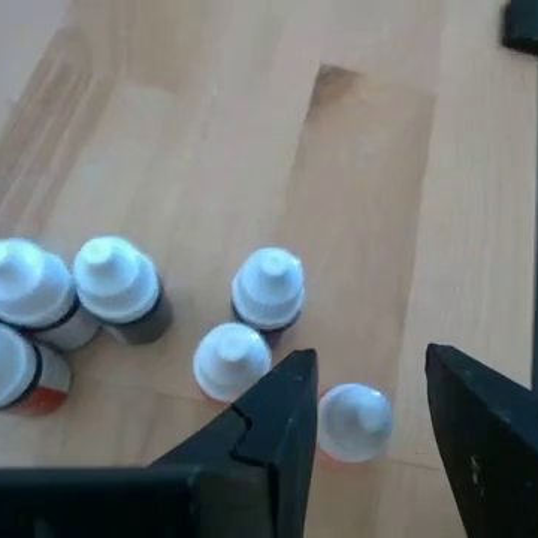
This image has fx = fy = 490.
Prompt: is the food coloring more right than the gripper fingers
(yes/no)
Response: no

